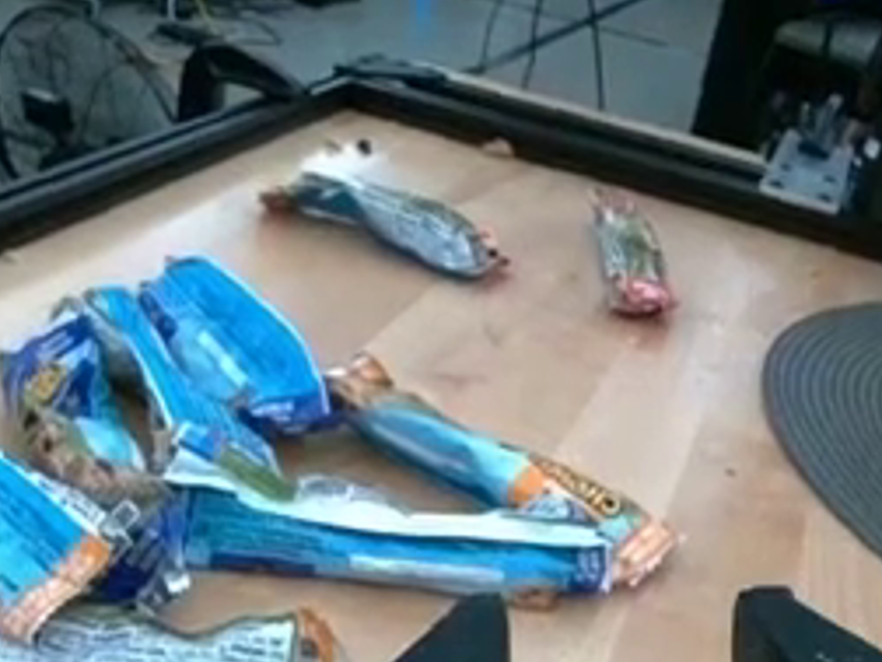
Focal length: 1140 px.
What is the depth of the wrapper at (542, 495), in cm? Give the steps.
Real size: about 12.8 cm
Edges: (330, 374), (658, 561)
Size in pixels = sqrt((658 - 330)^2 + (561 - 374)^2) = 378 px
Distance from the camera = focal length * real size / size in pixels = 1140 * 12.8 / 378 = 38.6 cm
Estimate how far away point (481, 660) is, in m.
0.09
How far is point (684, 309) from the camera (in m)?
0.56
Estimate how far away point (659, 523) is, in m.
0.37
